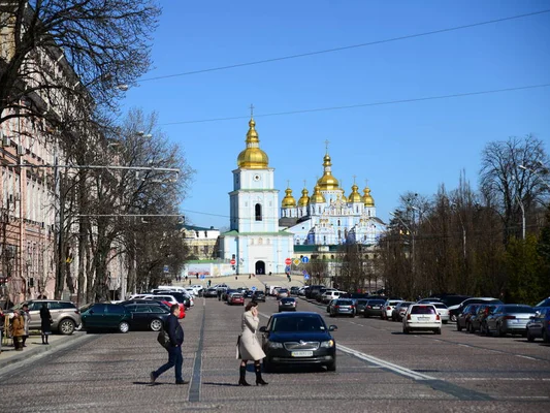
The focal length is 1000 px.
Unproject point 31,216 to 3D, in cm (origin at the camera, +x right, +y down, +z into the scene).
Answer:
(-1411, 57, 5781)

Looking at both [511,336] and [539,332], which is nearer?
[539,332]

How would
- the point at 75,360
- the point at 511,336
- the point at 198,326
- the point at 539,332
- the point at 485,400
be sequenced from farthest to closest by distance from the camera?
the point at 198,326, the point at 511,336, the point at 539,332, the point at 75,360, the point at 485,400

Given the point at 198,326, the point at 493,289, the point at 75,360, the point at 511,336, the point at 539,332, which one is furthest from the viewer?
the point at 493,289

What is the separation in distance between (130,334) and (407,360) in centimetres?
2299

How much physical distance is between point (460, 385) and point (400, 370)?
12.6 ft

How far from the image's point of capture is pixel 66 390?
63.6 feet

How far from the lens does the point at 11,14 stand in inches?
1032

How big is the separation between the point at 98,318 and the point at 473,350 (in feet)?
72.3

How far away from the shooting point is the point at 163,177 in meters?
67.8

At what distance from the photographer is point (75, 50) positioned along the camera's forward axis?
87.7ft

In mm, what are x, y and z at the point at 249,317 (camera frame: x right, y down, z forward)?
(-503, 2164, 19511)

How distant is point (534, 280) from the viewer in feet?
193

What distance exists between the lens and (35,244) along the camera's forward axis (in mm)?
58120

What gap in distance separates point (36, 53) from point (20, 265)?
2600 cm

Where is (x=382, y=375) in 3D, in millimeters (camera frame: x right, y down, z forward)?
(2262, 3557, 21122)

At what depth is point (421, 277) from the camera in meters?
78.6

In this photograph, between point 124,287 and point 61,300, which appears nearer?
point 61,300

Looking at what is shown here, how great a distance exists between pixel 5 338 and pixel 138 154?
33010 millimetres

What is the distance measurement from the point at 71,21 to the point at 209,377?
10.7m

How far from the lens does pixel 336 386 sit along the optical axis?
62.0 feet

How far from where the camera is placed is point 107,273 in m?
78.3

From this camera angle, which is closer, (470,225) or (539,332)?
(539,332)
